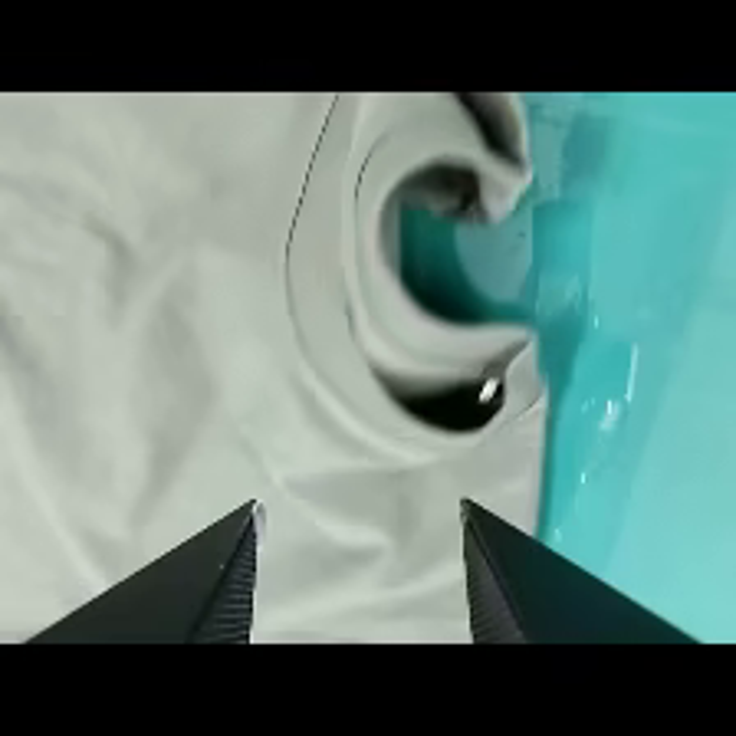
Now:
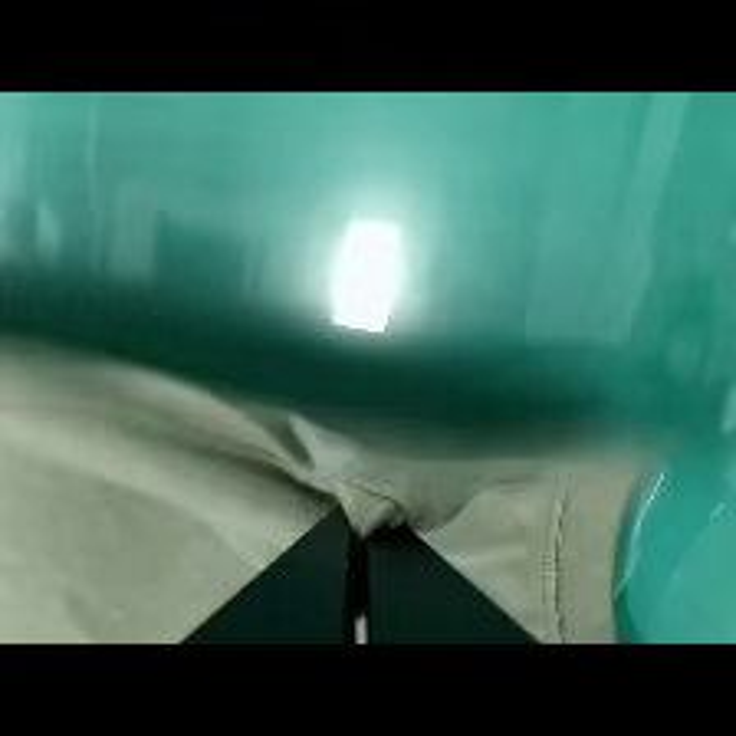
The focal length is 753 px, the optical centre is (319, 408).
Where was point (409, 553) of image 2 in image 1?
on the gripper
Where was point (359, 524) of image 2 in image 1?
on the gripper
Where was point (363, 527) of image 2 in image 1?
on the gripper
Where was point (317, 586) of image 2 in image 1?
on the gripper
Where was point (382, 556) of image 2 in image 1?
on the gripper
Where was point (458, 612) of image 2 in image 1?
on the gripper
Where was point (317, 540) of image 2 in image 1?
on the gripper
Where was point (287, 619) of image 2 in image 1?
on the gripper
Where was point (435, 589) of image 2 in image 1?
on the gripper
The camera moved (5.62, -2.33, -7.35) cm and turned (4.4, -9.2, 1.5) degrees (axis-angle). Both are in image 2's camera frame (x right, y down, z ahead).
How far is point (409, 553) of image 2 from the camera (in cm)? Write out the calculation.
Match in image 1: it moves with the camera, so can't triangulate
Depth ≈ 13.6 cm
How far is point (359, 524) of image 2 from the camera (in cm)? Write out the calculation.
Match in image 1: it moves with the camera, so can't triangulate
Depth ≈ 15.4 cm
